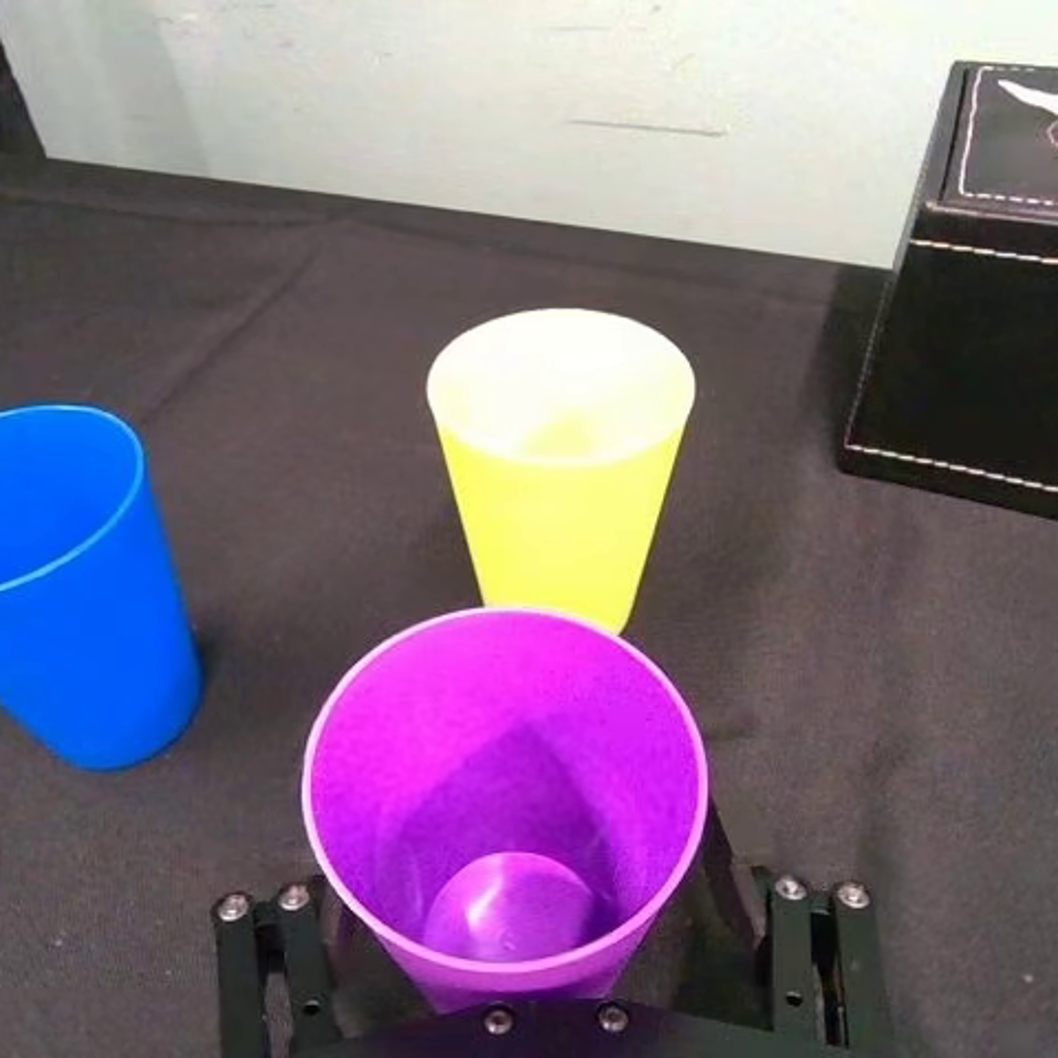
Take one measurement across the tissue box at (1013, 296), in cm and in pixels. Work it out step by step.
Real size ≈ 15.3 cm
Endpoints: (1006, 506), (1022, 65)
Size in pixels = sqrt((1022 - 1006)^2 + (506 - 65)^2) = 441 px
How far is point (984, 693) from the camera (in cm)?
23.6
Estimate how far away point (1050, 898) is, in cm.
19.7
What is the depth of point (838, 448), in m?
0.31
